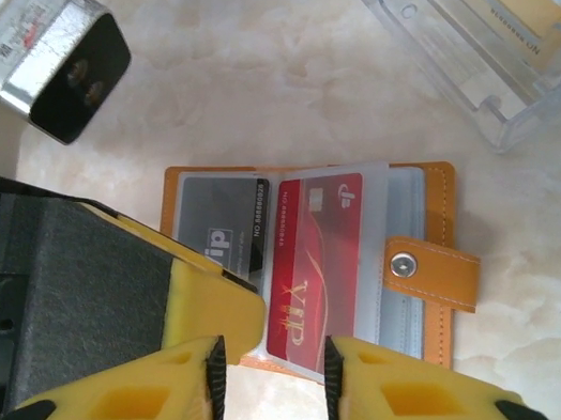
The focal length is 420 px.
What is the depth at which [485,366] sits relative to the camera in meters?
0.170

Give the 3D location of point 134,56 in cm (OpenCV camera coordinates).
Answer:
(-10.5, -11.0, 29.6)

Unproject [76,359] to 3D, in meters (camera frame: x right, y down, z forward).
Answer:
(-0.049, 0.036, 0.100)

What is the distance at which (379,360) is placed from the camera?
78 millimetres

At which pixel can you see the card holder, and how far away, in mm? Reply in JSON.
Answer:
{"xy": [436, 217], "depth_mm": 181}

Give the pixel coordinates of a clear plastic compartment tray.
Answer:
(466, 39)

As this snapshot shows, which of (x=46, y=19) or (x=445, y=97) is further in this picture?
(x=445, y=97)

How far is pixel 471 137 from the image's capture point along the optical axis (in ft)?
0.596

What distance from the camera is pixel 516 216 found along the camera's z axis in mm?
170

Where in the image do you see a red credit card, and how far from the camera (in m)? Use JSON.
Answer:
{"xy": [311, 258], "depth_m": 0.192}

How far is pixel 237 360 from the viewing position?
0.123 m

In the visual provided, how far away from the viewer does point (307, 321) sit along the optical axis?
189 millimetres

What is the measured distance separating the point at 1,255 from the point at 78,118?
0.205 feet

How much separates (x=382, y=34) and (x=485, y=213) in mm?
100

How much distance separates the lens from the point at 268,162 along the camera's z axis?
23.1 centimetres

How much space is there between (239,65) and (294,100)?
47 mm

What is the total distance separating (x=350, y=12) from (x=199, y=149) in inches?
4.54

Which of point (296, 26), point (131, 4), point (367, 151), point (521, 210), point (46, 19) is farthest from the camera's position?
point (131, 4)

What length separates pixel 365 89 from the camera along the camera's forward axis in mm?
208

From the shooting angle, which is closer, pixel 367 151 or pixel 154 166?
pixel 367 151
